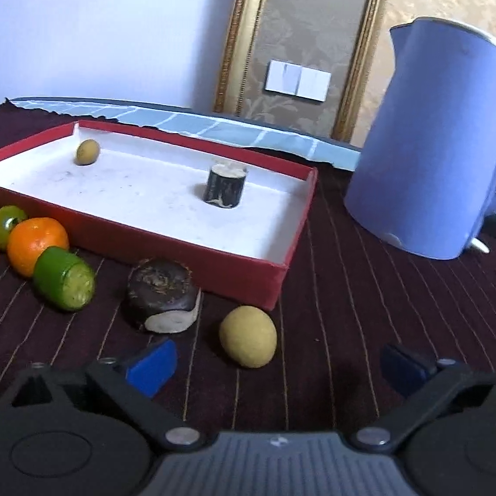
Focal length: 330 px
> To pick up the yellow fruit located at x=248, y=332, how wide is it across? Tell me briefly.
Something like 3.0 cm.
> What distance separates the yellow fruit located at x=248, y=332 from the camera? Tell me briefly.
Roughly 15.2 cm.
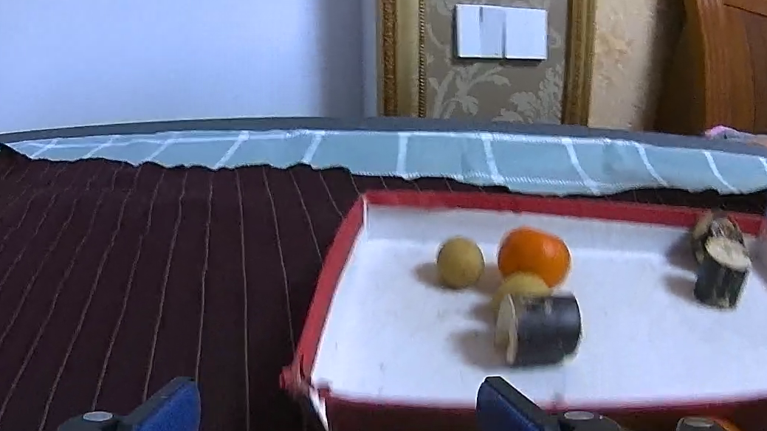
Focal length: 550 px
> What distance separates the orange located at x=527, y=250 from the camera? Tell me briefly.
Roughly 29.5 cm.
